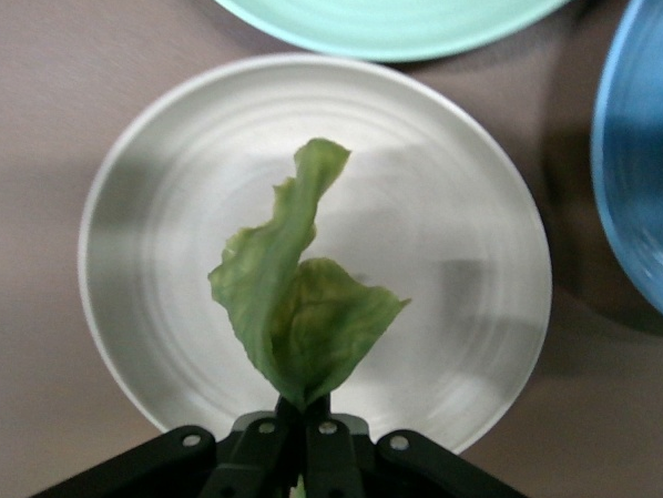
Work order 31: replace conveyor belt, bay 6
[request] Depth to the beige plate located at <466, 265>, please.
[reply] 18.8 cm
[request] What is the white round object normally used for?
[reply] Serving food
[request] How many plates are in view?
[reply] Three
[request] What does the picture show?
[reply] A black gripper holds a green leaf over a white plate, with a mint-green dish and a blue dish partly in view.
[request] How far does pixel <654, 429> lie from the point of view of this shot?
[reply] 21.0 cm
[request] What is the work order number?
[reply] The work order number is 31.
